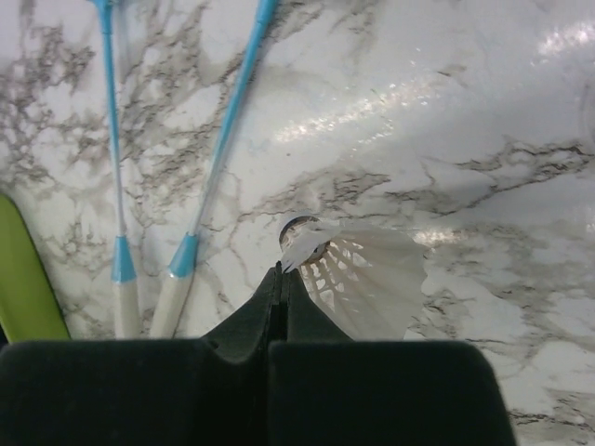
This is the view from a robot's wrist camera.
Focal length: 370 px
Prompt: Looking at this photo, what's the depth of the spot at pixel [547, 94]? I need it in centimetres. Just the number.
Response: 16.9

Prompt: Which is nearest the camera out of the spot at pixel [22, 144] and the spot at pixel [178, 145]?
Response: spot at pixel [178, 145]

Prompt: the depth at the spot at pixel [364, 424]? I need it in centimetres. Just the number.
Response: 3.0

